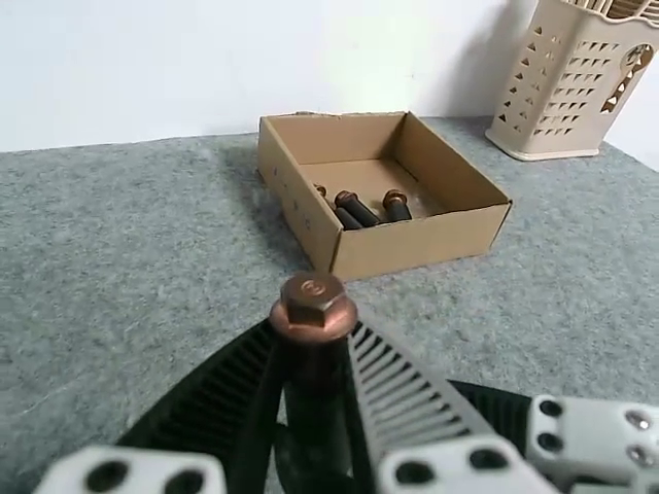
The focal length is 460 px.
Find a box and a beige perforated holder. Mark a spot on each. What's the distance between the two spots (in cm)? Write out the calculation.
Box: at (309, 221), depth: about 36.8 cm
Beige perforated holder: at (577, 77), depth: about 53.1 cm
Offset in the image plane: about 34.4 cm
Depth offset = 53.1 - 36.8 = 16.3 cm
Distance = sqrt(offset in the image plane^2 + depth offset^2) = sqrt(34.4^2 + 16.3^2) = 38.1 cm
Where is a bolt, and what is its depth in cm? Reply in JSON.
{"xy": [312, 304], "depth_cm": 10.8}
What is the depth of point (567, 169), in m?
0.543
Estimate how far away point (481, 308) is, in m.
0.363
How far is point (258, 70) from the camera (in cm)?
50.0
